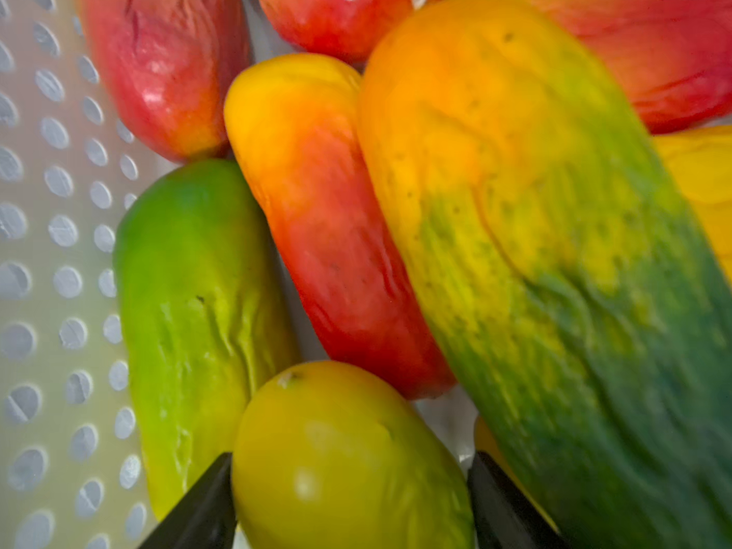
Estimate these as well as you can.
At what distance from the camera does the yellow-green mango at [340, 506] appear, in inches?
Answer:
2.7 in
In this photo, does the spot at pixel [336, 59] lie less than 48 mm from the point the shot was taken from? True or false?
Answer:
False
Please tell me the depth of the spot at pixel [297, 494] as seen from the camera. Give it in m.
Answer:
0.068 m
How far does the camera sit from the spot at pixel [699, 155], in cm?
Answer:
9.2 cm
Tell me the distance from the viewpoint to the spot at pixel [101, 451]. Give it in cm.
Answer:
10.6 cm
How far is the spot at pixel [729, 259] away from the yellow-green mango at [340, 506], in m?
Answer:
0.105 m
